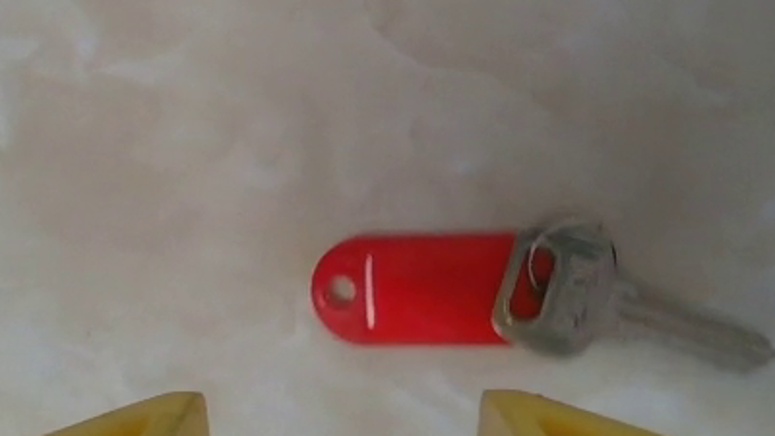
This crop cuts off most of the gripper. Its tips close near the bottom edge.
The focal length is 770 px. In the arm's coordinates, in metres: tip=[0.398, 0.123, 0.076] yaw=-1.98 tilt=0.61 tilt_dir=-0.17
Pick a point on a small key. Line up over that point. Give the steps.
Small key: at (572, 314)
Spot straight below the gripper: (390, 355)
Gap right in the picture ≈ 0.036 m
Gap up in the picture ≈ 0.009 m
Picture right, in the arm's axes = (cos(yaw), sin(yaw)) = (cos(-1.98), sin(-1.98)) = (-0.398, -0.917)
Picture up, in the arm's axes = (-sin(yaw), cos(yaw)) = (0.917, -0.398)
Move = gap right · picture right + gap up · picture up = 0.036 · (-0.398, -0.917) + 0.009 · (0.917, -0.398) = (-0.006, -0.037) m
Goal = tip + move = (0.398, 0.123) + (-0.006, -0.037) = (0.392, 0.086) m
Length of the move = √((-0.006)² + (-0.037)²) = 0.037 m
Already lined up (within 0.02 m)? 0.037 ≥ 0.02, so no
